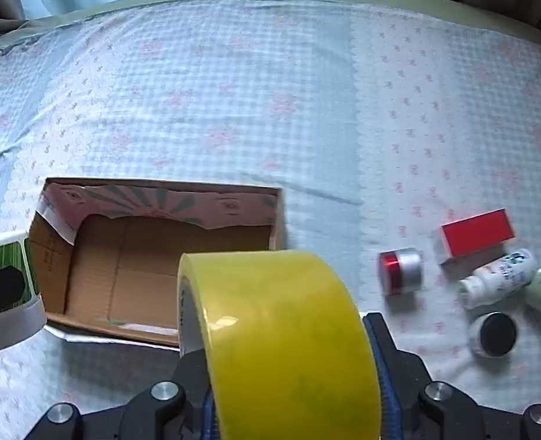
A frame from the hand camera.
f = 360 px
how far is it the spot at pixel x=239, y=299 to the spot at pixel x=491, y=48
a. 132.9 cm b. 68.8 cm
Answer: b
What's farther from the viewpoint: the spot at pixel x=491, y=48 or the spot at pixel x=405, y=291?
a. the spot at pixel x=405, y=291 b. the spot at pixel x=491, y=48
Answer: b
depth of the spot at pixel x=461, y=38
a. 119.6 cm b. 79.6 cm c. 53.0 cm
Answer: c
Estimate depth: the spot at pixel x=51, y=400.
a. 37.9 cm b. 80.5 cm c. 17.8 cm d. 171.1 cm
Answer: a
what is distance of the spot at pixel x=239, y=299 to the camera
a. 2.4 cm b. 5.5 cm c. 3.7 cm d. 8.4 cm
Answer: d
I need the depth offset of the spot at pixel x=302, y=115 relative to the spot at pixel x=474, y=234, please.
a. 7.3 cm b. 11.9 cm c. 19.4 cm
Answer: b
